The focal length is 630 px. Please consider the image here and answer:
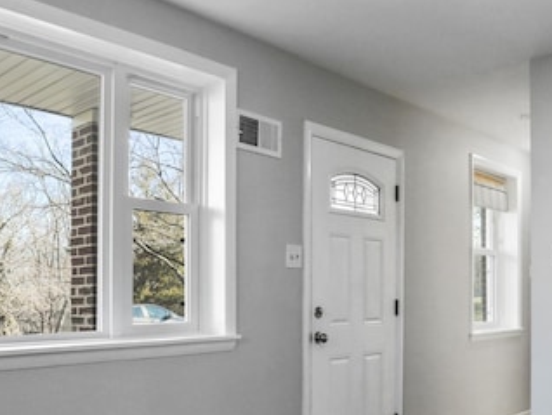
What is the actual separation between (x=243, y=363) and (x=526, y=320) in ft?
11.5

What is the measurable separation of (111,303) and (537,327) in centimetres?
236

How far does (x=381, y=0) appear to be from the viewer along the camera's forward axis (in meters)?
2.98

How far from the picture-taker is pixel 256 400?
3.18 metres

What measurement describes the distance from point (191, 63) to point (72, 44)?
0.56m

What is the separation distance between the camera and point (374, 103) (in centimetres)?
420

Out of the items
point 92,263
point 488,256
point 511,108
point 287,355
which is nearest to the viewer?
point 92,263

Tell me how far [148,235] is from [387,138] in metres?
1.98

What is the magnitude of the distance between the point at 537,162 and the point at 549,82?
44 cm

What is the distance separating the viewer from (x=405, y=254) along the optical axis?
431cm

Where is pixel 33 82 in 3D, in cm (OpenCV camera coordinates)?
(-101, -51, 269)

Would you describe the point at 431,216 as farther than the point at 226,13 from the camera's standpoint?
Yes

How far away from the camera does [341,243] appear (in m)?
3.83

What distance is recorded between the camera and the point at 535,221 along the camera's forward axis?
360 centimetres

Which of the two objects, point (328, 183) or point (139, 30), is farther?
point (328, 183)

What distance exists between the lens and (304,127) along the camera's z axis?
3.64m

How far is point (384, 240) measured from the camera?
4.15 meters

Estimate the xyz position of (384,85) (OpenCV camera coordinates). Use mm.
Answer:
(695, -764, 4149)

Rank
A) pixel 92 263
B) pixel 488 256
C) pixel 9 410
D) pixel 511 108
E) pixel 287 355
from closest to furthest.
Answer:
pixel 9 410 < pixel 92 263 < pixel 287 355 < pixel 511 108 < pixel 488 256

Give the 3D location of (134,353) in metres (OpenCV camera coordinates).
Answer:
(-0.62, 0.64, 2.67)

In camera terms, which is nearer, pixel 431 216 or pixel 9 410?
pixel 9 410

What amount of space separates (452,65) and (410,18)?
0.72 meters

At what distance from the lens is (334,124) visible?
12.7ft
